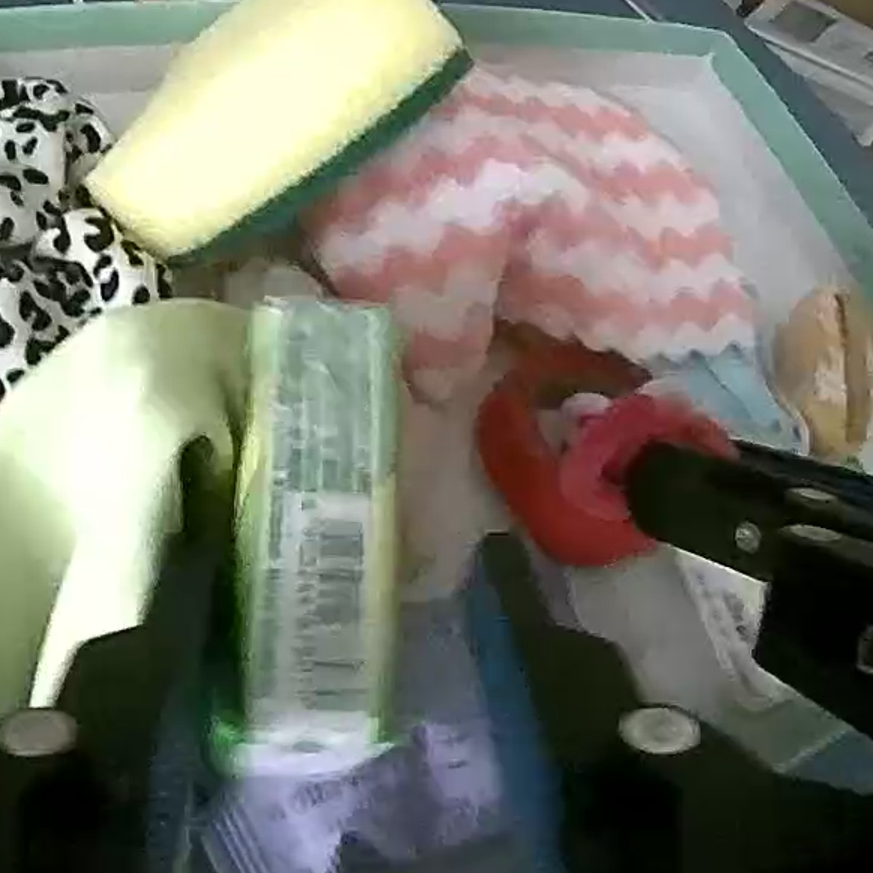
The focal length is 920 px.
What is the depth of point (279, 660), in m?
0.110
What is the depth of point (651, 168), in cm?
23.4
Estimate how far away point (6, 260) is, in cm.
17.9
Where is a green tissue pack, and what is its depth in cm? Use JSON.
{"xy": [320, 495], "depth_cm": 11.9}
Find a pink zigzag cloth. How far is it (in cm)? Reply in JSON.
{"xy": [552, 210], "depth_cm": 20.3}
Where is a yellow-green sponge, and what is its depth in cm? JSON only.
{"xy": [282, 105], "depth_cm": 16.5}
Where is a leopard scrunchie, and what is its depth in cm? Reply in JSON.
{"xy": [5, 240], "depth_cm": 18.0}
